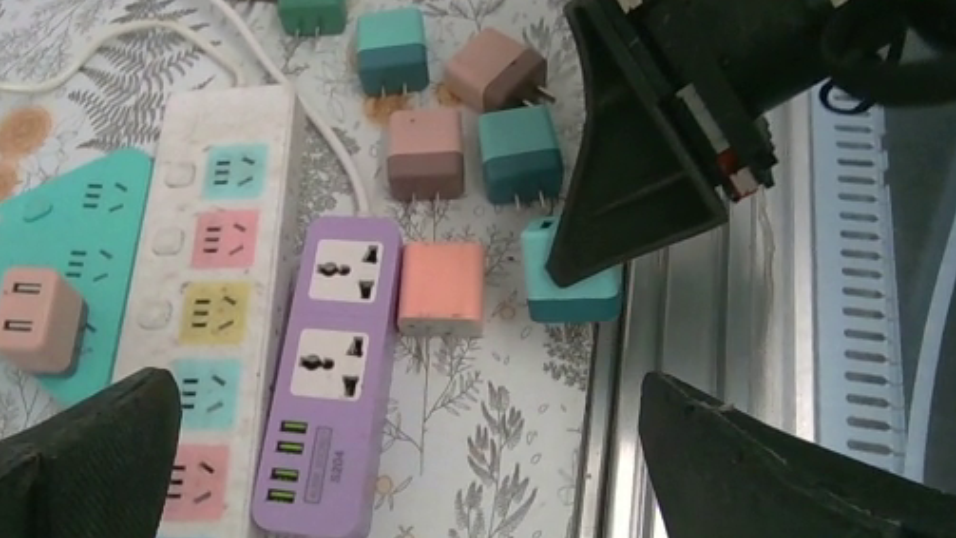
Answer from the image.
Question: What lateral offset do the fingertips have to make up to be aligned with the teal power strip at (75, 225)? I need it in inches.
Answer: Left by 7 inches

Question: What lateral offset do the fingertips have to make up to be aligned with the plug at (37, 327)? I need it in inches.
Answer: Left by 6 inches

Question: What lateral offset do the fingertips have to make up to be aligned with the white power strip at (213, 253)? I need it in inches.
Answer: Left by 4 inches

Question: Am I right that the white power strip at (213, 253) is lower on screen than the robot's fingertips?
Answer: No

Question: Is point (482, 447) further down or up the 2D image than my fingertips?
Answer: Down

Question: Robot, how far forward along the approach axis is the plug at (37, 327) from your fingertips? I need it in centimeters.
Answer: 12 centimeters

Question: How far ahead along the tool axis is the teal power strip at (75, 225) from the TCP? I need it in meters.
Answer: 0.20 meters

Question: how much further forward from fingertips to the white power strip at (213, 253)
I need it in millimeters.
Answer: 182 millimeters

